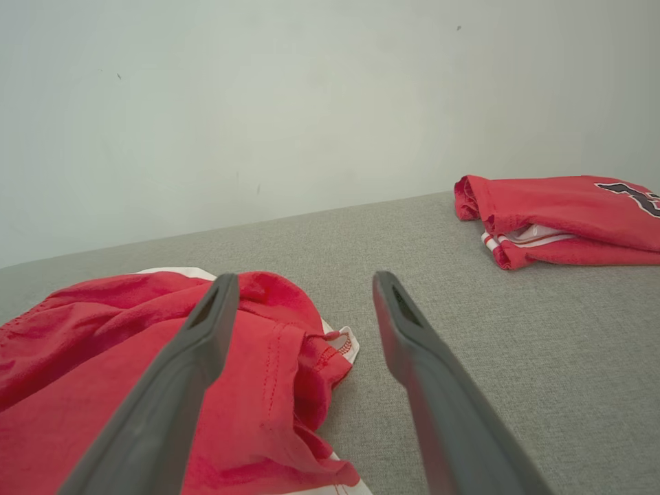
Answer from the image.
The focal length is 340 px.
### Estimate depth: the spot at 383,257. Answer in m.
Somewhere near 0.33 metres.

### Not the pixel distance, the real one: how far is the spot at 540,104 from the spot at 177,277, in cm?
Somewhere around 62 centimetres.

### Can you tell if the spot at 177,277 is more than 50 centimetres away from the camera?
no

